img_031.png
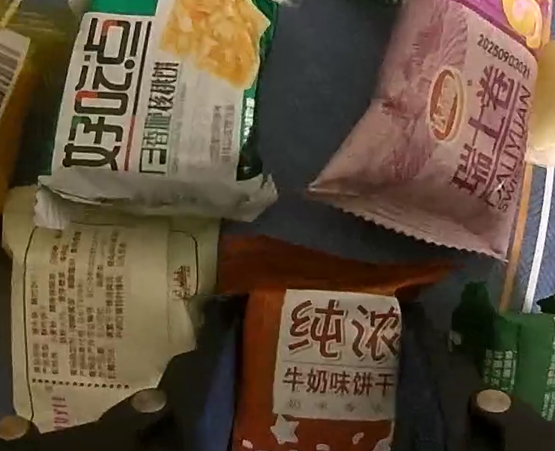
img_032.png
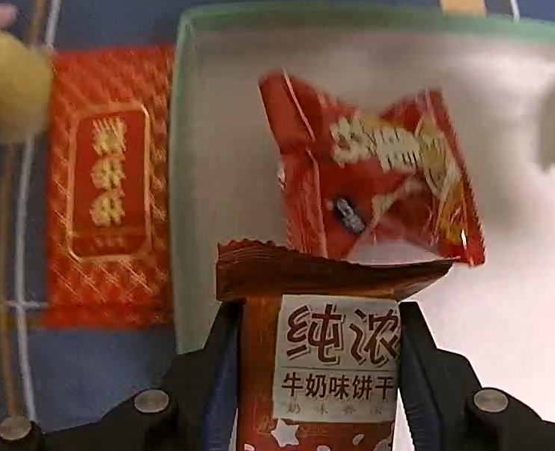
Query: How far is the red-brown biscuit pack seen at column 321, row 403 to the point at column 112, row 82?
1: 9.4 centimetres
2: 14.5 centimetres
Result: 2
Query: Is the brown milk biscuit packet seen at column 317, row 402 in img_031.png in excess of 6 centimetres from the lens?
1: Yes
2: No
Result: 1
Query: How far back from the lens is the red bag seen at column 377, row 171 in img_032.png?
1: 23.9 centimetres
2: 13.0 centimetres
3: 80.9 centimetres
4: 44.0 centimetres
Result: 2
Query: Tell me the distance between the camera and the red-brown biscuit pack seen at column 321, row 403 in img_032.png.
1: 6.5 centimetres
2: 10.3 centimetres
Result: 2
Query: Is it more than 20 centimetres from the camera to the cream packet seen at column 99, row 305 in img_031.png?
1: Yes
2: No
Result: 2
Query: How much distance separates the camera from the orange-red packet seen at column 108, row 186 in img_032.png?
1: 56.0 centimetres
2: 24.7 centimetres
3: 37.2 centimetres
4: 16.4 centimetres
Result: 4
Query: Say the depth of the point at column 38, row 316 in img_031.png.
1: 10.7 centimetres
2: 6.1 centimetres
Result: 1
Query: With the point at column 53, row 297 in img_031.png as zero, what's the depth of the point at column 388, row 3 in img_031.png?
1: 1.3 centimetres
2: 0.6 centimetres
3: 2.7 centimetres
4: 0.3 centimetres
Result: 3
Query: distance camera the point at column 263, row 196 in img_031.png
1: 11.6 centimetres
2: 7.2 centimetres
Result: 1
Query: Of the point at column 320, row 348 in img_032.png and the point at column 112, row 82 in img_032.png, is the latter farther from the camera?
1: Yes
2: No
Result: 1
